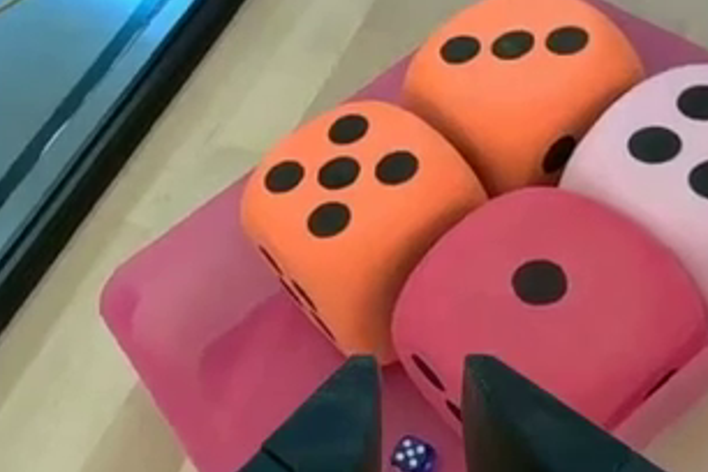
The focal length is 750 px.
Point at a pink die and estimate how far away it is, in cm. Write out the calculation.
Pixel: (549, 288)
Edge pixels: (453, 229), (630, 406)
Size in pixels = sqrt((630 - 453)^2 + (406 - 229)^2) = 250 px
Actual size ≈ 8.6 cm
Depth = focal length * actual size / size in pixels = 750 * 8.6 / 250 = 25.8 cm
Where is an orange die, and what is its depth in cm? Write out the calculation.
Pixel: (528, 63)
Edge pixels: (456, 145), (593, 7)
Size in pixels = sqrt((593 - 456)^2 + (145 - 7)^2) = 194 px
Actual size ≈ 8.0 cm
Depth = focal length * actual size / size in pixels = 750 * 8.0 / 194 = 30.9 cm
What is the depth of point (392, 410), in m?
0.331
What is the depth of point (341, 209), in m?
0.293
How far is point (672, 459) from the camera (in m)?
0.288
